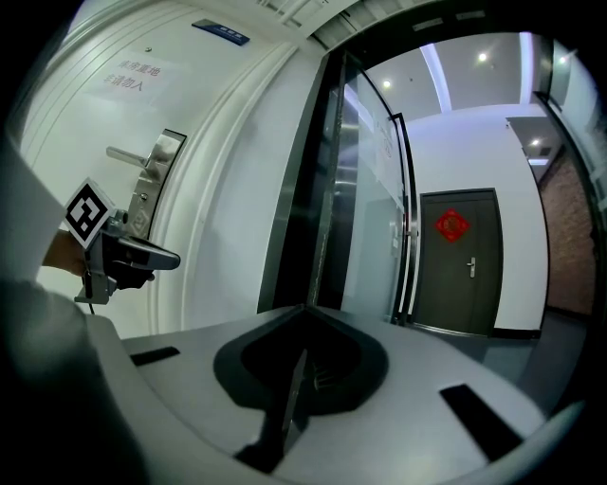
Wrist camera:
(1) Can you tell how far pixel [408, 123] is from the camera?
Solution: Maybe 2544 millimetres.
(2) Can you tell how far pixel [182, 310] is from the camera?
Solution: Maybe 250 millimetres.
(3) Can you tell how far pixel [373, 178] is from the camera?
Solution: Maybe 530 millimetres.
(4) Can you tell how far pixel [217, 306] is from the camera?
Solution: Maybe 313 millimetres.
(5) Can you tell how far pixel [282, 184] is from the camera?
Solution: Maybe 448 millimetres.
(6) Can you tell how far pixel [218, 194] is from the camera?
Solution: Maybe 317 millimetres.
